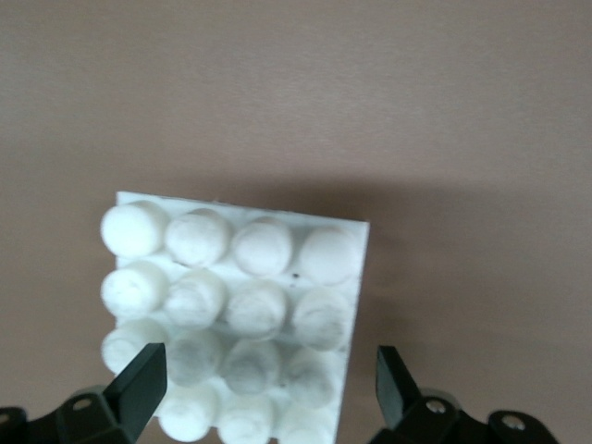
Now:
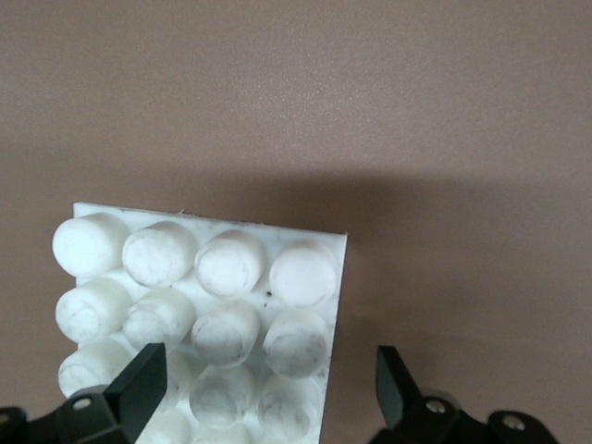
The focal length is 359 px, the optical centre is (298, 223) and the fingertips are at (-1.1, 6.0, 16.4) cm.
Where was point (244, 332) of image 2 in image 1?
[275, 309]
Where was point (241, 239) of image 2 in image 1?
[275, 224]
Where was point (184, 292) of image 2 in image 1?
[219, 274]
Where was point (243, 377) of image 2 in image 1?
[272, 351]
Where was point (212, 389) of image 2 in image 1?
[245, 361]
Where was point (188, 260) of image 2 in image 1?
[225, 243]
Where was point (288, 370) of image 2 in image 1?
[315, 342]
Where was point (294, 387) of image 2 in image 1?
[321, 358]
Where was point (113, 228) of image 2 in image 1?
[156, 214]
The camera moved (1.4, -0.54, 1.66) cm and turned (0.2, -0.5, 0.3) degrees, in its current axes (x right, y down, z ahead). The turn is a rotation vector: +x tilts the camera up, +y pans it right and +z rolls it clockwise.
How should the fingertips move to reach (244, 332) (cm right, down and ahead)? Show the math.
Match in image 1: (275, 309)
Lens distortion: small
With the camera's turn undone = (275, 309) rotated by (-0.2, 0.5, -0.3) degrees = (279, 310)
Shift in x = 279 − 244 = 35 px
Pixels from centre = 279 − 298 = -19 px
Depth = (focal length × move right − pixels from centre × move ahead) ÷ shift = (359 × 1.4 − (-19) × 1.66) ÷ 35 = (502.6 − (-31.54)) ÷ 35 = 534.14 ÷ 35 = 15.3 cm
Right of the camera = (x − centre x) × depth ÷ focal length = (244 − 298) × 15.3 ÷ 359 = -2.3 cm
Down from the camera = (y − centre y) × depth ÷ focal length = (332 − 223) × 15.3 ÷ 359 = 4.6 cm
Offset = (right, down, depth) − fingertips = (-2.3, 4.6, 15.3) − (-1.1, 6.0, 16.4) = (-1.2, -1.4, -1.1) cm
Between the fingers? maybe
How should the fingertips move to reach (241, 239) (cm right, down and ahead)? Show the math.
Match in image 1: (275, 224)
Lens distortion: small
With the camera's turn undone = (275, 224) rotated by (-0.2, 0.5, -0.3) degrees = (278, 225)
Shift in x = 278 − 241 = 37 px
Pixels from centre = 278 − 298 = -20 px
Depth = (focal length × move right − pixels from centre × move ahead) ÷ shift = (359 × 1.4 − (-20) × 1.66) ÷ 37 = (502.6 − (-33.2)) ÷ 37 = 535.8 ÷ 37 = 14.5 cm
Right of the camera = (x − centre x) × depth ÷ focal length = (241 − 298) × 14.5 ÷ 359 = -2.3 cm
Down from the camera = (y − centre y) × depth ÷ focal length = (239 − 223) × 14.5 ÷ 359 = 0.6 cm
Offset = (right, down, depth) − fingertips = (-2.3, 0.6, 14.5) − (-1.1, 6.0, 16.4) = (-1.2, -5.4, -1.9) cm
Between the fingers? no
